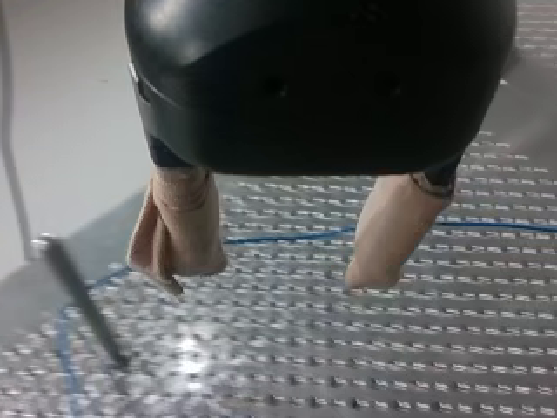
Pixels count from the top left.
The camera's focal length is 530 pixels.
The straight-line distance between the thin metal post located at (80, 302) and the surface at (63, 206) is 7 in.
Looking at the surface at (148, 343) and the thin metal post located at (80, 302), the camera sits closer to the thin metal post located at (80, 302).
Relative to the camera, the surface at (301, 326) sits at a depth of 15 in.
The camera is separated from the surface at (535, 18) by 24 in.
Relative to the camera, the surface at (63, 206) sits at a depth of 18 in.
